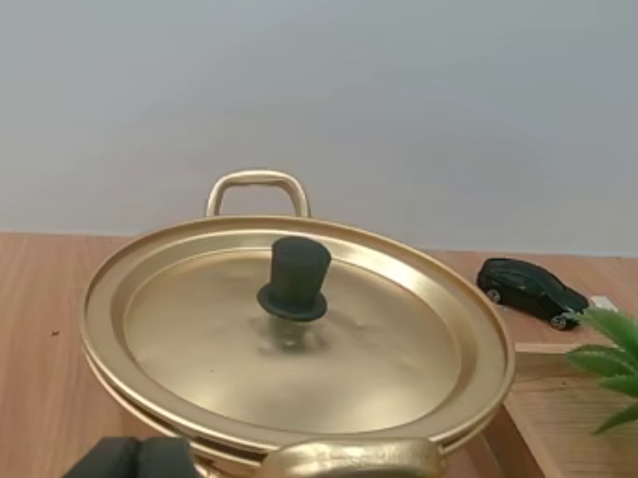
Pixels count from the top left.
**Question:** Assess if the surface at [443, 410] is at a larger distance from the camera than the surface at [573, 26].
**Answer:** nope

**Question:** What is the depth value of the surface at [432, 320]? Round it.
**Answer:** about 12 inches

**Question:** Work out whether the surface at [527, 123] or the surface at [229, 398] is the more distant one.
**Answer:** the surface at [527, 123]

